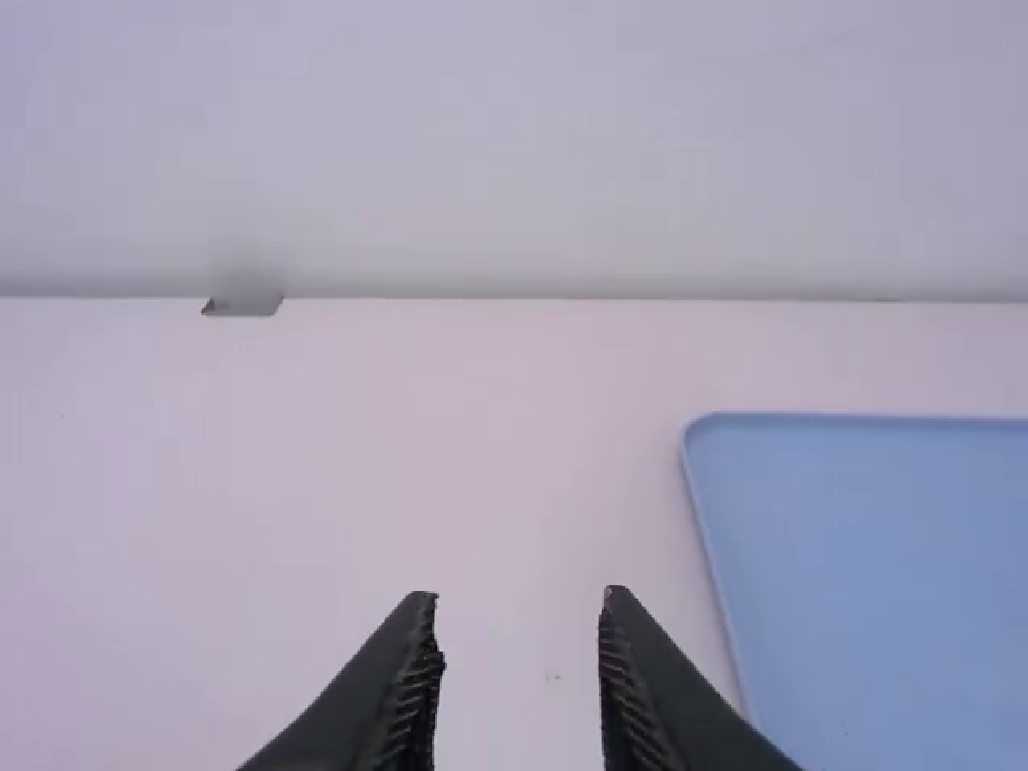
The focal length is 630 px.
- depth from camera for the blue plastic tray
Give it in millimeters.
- roughly 332 millimetres
